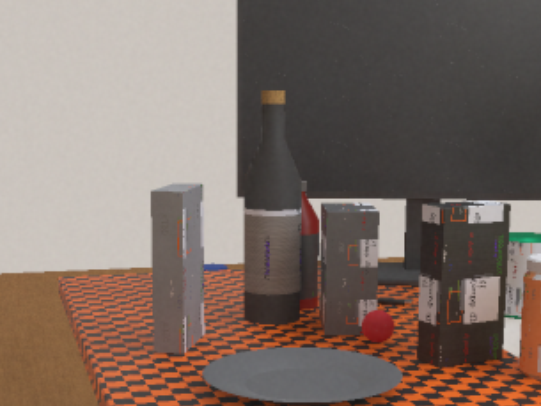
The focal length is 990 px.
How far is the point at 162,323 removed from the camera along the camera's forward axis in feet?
3.742

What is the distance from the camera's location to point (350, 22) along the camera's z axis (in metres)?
1.599

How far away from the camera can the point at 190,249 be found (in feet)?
3.807

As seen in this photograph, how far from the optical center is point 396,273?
1.611 meters

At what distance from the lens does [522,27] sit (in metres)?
1.589

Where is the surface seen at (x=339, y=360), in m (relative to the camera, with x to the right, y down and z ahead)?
(0.076, 0.172, 1.074)

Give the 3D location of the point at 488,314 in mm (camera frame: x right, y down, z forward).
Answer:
(246, 126, 1109)

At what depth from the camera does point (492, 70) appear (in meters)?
1.598

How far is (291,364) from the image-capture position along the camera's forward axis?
107.4cm

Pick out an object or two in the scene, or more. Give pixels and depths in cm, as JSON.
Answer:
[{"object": "monitor", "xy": [419, 75], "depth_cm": 160.3}, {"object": "plate", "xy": [302, 374], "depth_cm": 104.3}, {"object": "box", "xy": [462, 282], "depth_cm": 108.7}]

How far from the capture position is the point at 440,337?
42.61 inches
